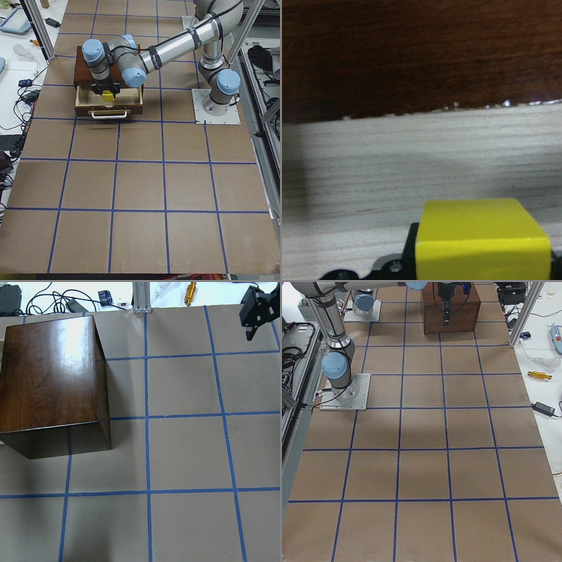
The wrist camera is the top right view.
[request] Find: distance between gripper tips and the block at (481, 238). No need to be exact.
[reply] Roughly 0.06 m.
